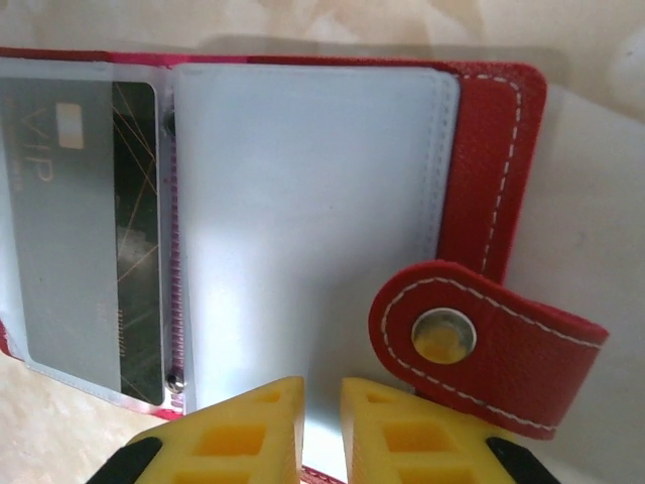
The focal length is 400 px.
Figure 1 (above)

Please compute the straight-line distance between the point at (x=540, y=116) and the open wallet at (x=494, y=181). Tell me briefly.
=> They're about 13mm apart.
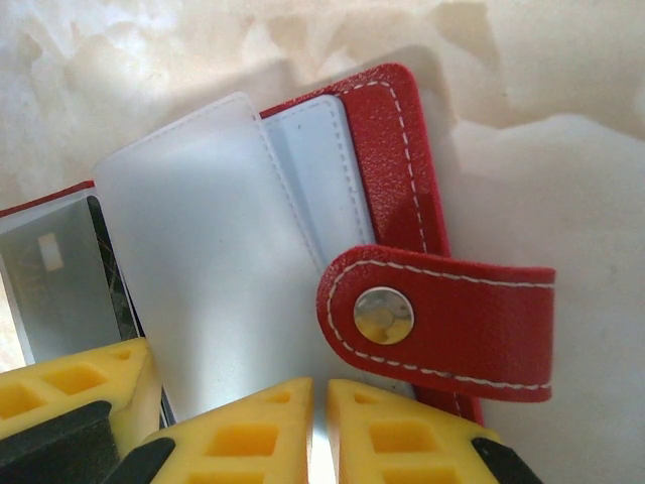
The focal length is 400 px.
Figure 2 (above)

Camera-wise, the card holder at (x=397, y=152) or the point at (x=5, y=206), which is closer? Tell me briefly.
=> That would be the card holder at (x=397, y=152).
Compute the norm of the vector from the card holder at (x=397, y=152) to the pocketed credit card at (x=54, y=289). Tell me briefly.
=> It comes to 114mm.
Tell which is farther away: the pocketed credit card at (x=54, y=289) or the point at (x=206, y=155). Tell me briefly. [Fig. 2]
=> the pocketed credit card at (x=54, y=289)
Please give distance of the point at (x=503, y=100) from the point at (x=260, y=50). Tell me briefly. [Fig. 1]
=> roughly 53mm
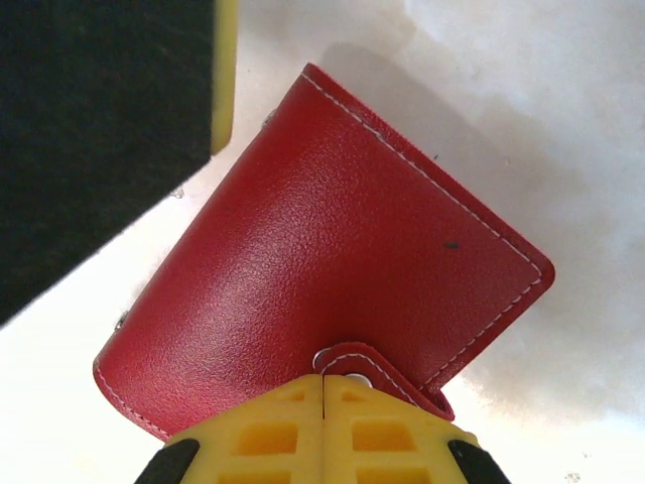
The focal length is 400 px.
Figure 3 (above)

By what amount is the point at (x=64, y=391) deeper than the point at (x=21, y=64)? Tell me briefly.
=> Estimated 110mm.
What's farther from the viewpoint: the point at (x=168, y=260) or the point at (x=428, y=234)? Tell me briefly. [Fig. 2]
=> That would be the point at (x=168, y=260).
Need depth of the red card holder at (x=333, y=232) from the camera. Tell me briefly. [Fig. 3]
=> It's about 91mm away.
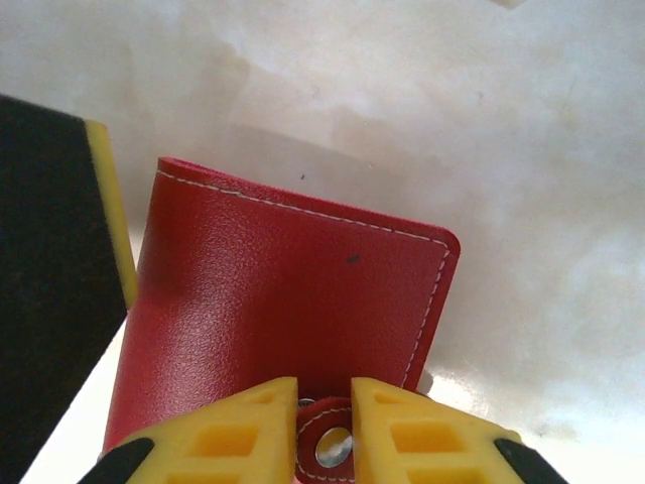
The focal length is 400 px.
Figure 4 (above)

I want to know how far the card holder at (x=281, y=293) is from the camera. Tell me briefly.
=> It's about 92mm away.
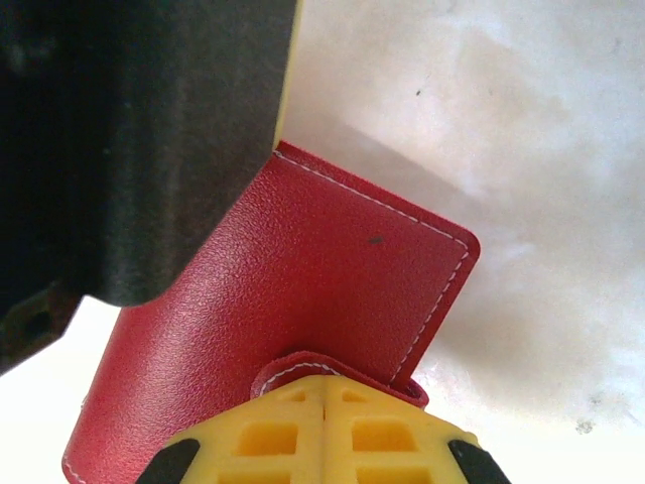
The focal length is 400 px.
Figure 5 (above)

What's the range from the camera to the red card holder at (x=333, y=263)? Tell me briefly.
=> Its depth is about 90mm.
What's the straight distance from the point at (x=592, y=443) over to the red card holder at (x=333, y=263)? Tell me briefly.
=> Roughly 93mm in a straight line.
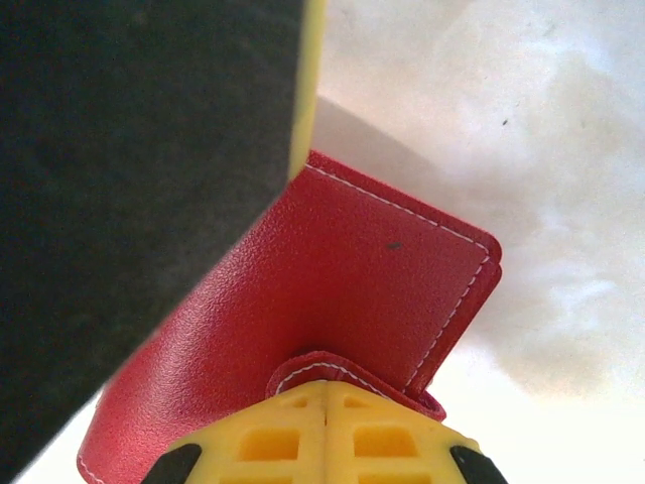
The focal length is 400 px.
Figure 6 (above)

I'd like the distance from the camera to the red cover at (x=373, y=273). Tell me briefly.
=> The red cover at (x=373, y=273) sits about 90mm away.
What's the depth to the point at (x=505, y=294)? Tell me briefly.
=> Roughly 100mm.
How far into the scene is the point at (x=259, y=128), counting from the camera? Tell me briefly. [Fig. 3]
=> It's about 106mm away.
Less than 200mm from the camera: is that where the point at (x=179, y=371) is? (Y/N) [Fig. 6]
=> Y
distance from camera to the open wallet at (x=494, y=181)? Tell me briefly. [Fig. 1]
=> Maybe 69mm.
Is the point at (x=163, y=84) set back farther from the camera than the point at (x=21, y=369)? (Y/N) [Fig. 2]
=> Y
